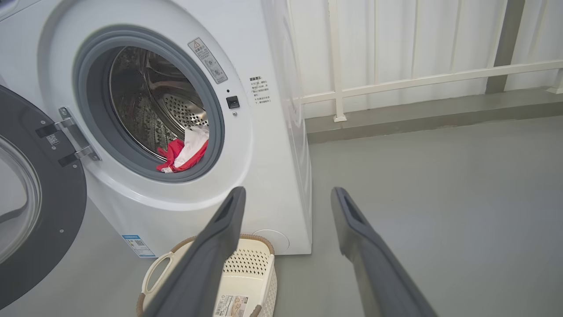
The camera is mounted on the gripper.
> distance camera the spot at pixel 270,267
43.0 centimeters
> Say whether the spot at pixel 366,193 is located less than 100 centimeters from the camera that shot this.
yes
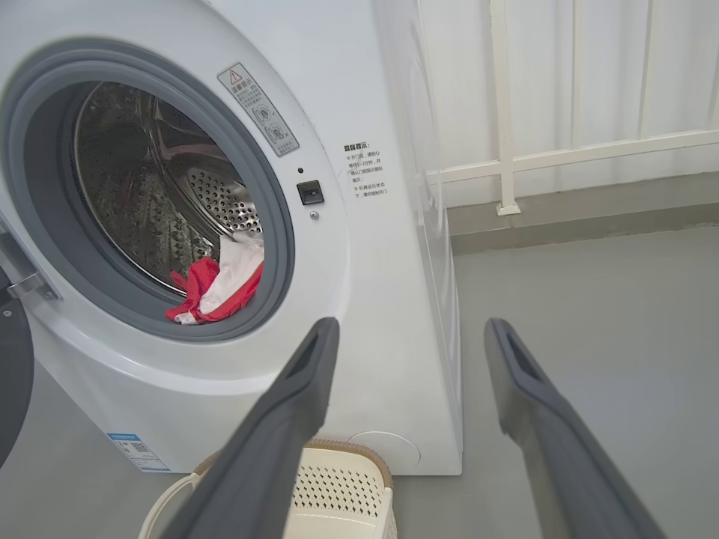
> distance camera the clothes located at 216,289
50.3 centimeters
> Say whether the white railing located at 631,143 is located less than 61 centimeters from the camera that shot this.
no
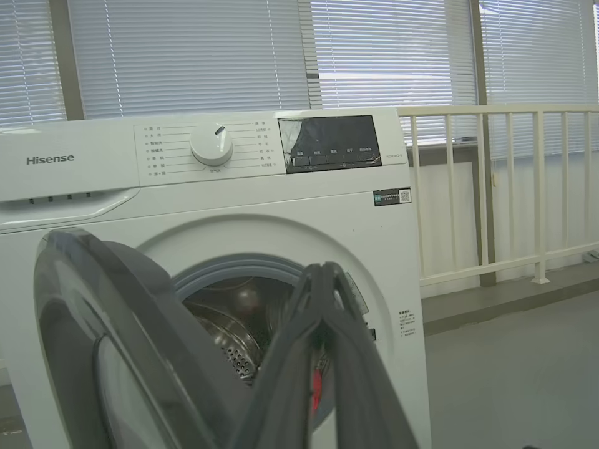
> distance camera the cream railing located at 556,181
137.7 centimeters
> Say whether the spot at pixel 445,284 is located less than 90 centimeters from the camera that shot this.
no
